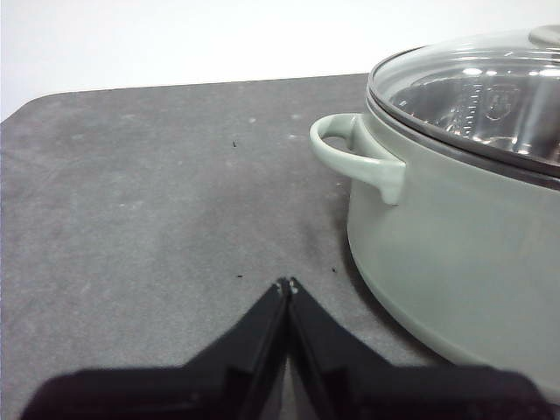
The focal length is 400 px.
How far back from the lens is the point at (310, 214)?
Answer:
Around 372 mm.
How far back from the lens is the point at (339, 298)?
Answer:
Around 285 mm.
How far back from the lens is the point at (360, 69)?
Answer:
Around 775 mm.
